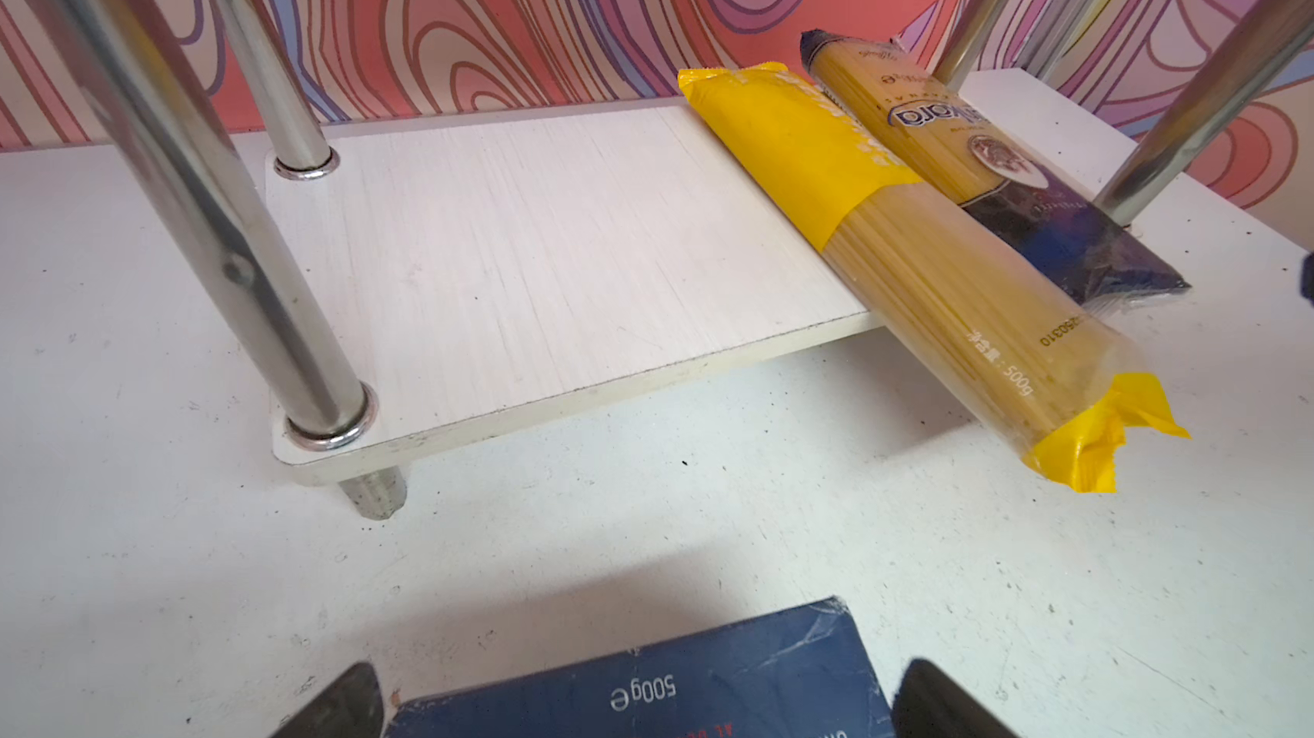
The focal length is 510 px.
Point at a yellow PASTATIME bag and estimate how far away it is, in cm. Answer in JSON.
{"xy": [1038, 367], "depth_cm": 20.8}
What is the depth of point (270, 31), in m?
0.229
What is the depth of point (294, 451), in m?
0.181
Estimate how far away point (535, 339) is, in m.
0.223
